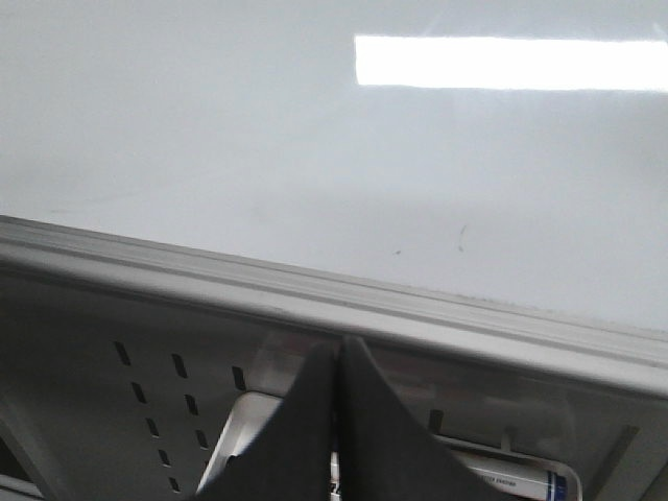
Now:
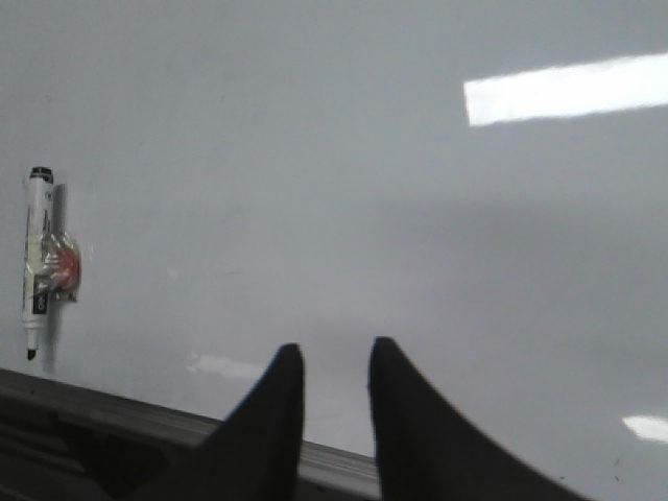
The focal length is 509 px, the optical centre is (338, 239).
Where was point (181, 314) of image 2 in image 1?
out of view
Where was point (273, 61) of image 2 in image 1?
out of view
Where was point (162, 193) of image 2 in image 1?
out of view
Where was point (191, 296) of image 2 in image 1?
out of view
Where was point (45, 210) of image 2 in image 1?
out of view
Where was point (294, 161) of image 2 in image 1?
out of view
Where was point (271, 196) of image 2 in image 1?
out of view
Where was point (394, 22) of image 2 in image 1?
out of view
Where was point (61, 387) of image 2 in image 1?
out of view
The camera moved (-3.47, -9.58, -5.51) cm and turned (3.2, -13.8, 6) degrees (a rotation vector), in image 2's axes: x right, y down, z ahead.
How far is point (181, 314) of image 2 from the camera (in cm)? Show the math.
In image 1: out of view, so can't triangulate
Depth ≈ 34.0 cm
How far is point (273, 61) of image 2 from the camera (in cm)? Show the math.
In image 1: out of view, so can't triangulate
Depth ≈ 33.8 cm
